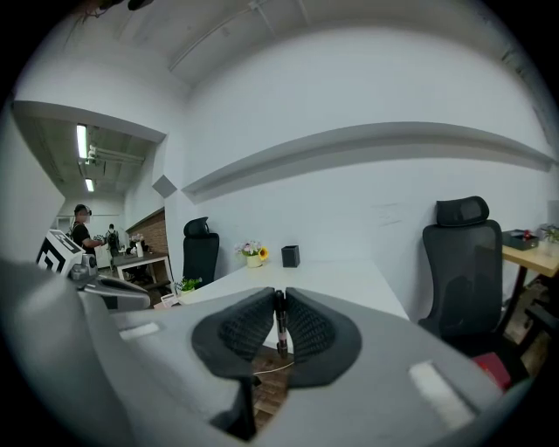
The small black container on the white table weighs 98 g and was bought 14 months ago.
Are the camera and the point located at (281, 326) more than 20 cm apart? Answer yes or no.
no
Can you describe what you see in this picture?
Through a wide fisheye view, I see my dark gripper in front of a white table with flowers and a small black container on it, black office chairs on either side, white walls, and a person wearing a cap in another area on the left.
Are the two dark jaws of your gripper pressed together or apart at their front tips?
The front tips of my gripper's jaws are close together, with only a narrow gap between them.
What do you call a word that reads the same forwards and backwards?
A palindrome
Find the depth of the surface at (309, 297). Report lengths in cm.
roughly 9.2 cm
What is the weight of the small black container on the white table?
The small black container weighs 98 g.
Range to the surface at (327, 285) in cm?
roughly 47.9 cm
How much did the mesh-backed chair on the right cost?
I can't tell from the photo what that chair cost.
